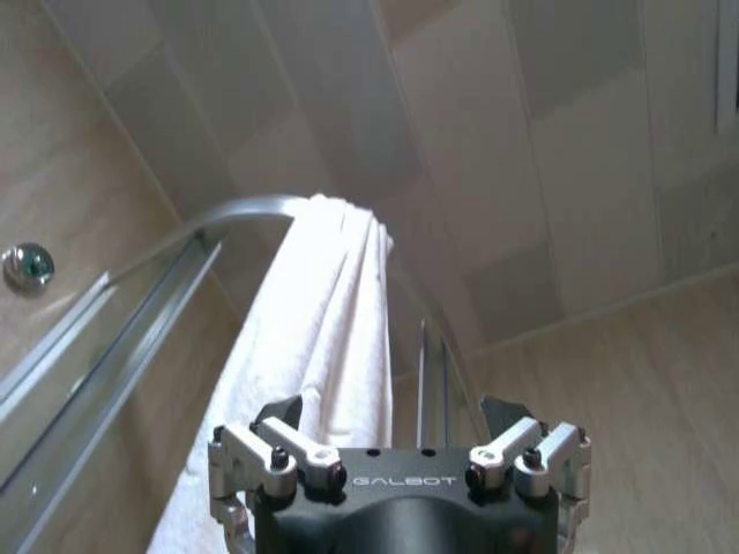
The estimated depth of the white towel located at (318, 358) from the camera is 49.0cm.
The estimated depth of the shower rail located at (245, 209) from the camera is 88.0cm.
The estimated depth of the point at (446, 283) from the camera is 136.5cm.
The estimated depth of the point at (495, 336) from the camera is 144.6cm.
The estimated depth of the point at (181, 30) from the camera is 108.6cm.
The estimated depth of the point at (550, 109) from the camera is 106.6cm.
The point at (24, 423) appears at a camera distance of 81.3cm.
